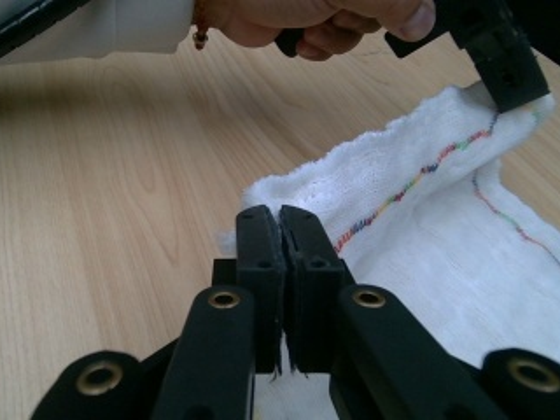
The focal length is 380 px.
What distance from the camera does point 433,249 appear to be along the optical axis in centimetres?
23.3

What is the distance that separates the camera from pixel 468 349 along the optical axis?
0.656 ft

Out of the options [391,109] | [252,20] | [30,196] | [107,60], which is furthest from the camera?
[391,109]

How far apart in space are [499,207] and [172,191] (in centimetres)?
21.4

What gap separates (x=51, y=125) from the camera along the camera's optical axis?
0.223m

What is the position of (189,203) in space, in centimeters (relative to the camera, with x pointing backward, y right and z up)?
(-21.4, -5.2, 0.3)

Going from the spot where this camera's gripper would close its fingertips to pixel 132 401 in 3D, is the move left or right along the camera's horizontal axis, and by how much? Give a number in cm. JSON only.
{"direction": "left", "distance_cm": 1.8}

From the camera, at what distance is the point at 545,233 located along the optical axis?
0.866 ft

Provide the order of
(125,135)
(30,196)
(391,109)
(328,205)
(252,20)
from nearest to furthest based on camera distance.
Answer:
(328,205) → (30,196) → (252,20) → (125,135) → (391,109)

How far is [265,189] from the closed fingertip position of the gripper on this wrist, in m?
0.037

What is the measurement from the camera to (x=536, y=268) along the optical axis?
24.5 cm

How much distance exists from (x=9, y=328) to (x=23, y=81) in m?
0.175

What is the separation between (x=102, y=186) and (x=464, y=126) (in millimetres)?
204

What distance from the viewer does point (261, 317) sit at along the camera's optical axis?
0.253 ft

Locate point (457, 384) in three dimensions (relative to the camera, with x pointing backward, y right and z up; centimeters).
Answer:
(-5.3, 2.3, -2.3)

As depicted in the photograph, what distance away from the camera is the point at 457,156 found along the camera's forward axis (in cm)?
22.0

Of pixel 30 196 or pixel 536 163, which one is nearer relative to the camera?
pixel 30 196

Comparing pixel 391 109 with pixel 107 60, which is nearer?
pixel 107 60

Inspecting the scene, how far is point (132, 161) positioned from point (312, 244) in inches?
6.62

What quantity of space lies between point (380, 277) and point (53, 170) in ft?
0.629

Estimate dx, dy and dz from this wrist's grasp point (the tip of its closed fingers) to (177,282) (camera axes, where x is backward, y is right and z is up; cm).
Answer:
(-7.1, -4.8, -2.9)

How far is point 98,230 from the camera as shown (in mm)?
189

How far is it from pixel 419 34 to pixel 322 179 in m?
0.087

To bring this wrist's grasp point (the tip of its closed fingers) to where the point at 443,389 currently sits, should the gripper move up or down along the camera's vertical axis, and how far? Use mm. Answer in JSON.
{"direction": "down", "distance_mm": 17}

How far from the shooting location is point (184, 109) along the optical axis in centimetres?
26.2

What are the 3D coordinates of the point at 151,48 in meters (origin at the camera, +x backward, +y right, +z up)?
(-0.219, -0.076, 0.096)

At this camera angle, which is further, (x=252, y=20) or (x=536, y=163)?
(x=536, y=163)
